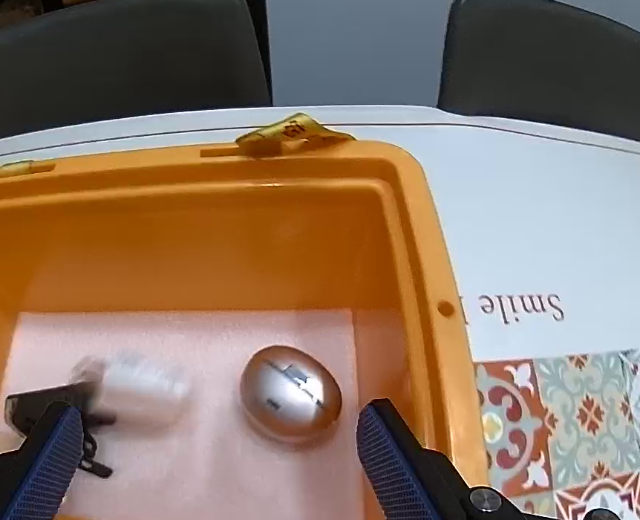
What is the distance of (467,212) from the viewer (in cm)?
40.2

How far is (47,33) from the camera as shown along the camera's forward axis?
0.43 metres

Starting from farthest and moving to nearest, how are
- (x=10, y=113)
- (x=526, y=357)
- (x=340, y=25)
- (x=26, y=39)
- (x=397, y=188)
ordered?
(x=340, y=25), (x=10, y=113), (x=26, y=39), (x=526, y=357), (x=397, y=188)

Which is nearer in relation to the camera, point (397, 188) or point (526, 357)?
point (397, 188)

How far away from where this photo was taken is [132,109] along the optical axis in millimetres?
501

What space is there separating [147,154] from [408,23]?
2.450 ft

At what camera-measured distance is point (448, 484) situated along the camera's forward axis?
84mm

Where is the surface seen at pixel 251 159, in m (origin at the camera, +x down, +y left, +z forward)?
(-0.048, 0.032, 0.215)

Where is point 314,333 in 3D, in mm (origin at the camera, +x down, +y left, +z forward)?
(49, 3, 306)

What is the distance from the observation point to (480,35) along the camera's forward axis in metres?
0.45

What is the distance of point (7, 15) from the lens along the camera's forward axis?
29.88 inches

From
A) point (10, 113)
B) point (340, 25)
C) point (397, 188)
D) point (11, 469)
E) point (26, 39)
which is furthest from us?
point (340, 25)

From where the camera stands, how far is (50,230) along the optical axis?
22.9 centimetres

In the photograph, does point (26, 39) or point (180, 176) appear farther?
point (26, 39)

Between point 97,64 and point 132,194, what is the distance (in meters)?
0.36

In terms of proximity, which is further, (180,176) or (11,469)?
(180,176)

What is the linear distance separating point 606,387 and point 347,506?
22.9 centimetres

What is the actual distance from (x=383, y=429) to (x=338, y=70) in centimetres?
84.7

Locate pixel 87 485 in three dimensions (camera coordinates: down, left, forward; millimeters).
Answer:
(141, 139, 233)

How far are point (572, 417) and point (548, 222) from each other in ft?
0.62

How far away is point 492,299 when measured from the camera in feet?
1.14

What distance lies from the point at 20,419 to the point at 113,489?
0.241ft

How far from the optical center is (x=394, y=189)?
0.22 m
